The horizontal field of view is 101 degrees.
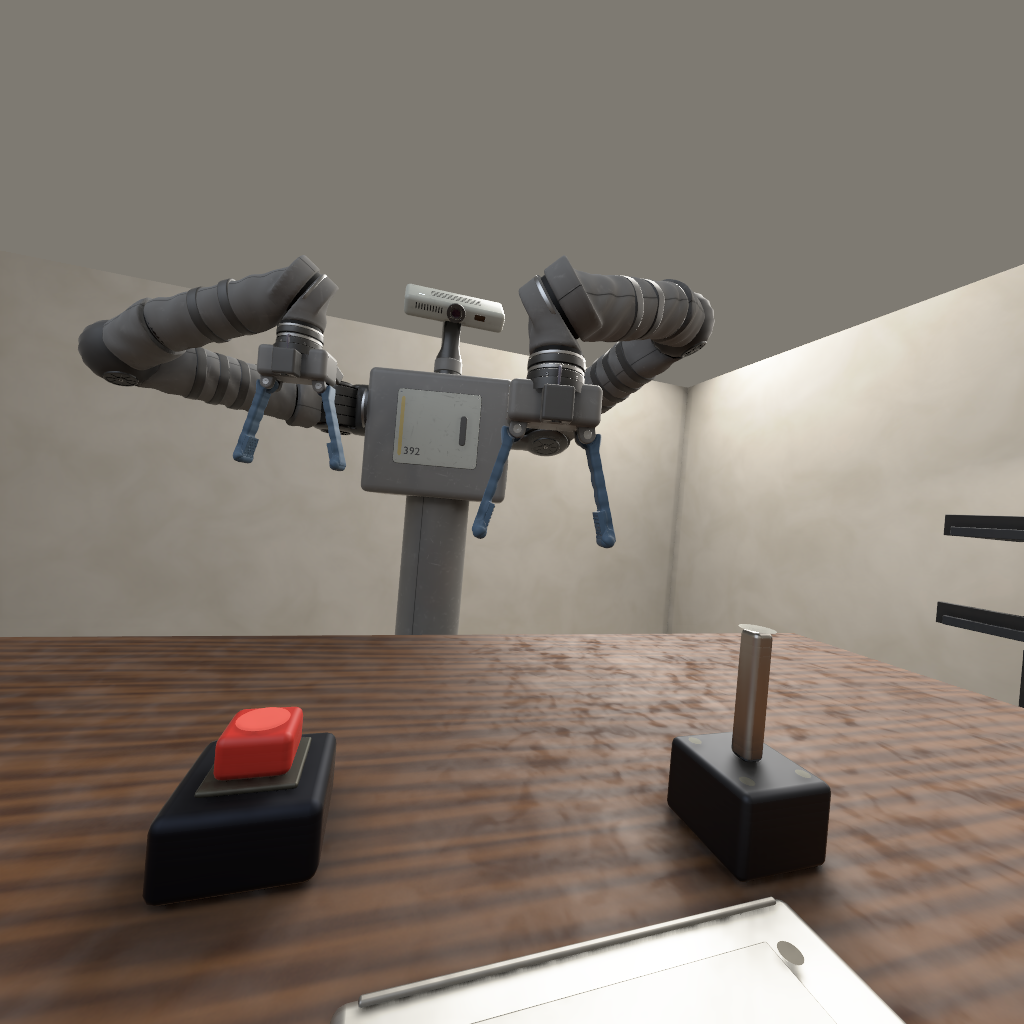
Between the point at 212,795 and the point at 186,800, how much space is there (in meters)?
0.01

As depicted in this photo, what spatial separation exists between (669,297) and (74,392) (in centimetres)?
333.6

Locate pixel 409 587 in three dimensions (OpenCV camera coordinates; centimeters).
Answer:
(-23.1, 17.0, 95.3)

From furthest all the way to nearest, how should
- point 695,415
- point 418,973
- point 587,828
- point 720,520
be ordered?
point 695,415 > point 720,520 > point 587,828 > point 418,973

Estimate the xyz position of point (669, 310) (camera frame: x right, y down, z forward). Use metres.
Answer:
(0.205, -0.262, 0.549)

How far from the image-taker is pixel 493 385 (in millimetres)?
917

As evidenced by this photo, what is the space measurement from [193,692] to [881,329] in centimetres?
311.6

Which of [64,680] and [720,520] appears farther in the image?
[720,520]

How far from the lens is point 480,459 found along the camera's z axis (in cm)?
91.7

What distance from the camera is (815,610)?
7.990ft

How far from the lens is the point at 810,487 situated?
2.52 m

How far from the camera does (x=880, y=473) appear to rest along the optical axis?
2.17 meters

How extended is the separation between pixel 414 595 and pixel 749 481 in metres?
2.77

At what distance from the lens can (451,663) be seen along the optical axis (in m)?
0.63

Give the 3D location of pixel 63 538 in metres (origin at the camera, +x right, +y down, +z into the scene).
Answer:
(-2.587, 0.153, 2.435)

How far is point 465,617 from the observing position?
313.5cm

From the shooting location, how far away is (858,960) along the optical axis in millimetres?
238

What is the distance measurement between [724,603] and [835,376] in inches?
63.55

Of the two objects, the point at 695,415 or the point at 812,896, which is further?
the point at 695,415

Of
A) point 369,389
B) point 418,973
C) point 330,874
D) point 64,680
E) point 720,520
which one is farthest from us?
point 720,520

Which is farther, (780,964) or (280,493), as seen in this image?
(280,493)

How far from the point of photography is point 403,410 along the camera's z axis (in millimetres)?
909

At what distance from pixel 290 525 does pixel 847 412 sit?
3.42 meters
